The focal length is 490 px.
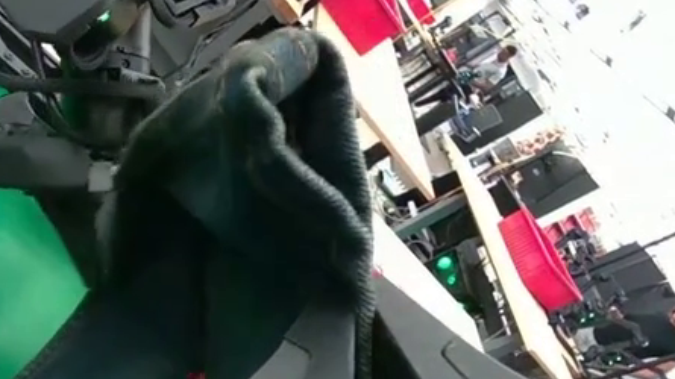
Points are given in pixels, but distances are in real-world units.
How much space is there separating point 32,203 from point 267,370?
465 millimetres

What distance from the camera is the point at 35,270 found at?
403 mm

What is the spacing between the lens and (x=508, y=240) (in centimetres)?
309.7

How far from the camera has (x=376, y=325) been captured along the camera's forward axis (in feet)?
0.265

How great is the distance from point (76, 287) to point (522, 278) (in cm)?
283.1

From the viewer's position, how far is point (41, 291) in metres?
0.396

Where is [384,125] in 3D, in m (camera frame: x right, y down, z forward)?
(0.153, -0.213, 1.683)

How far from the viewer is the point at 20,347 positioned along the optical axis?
0.355m

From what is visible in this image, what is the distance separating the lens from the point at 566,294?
9.764 feet

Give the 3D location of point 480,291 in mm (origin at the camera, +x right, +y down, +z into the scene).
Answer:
(859, 625, 3022)

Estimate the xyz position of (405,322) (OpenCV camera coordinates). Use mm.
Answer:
(11, 21, 79)

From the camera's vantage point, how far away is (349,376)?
2.46 inches

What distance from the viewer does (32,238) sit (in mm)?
417

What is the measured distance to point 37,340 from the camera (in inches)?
14.58
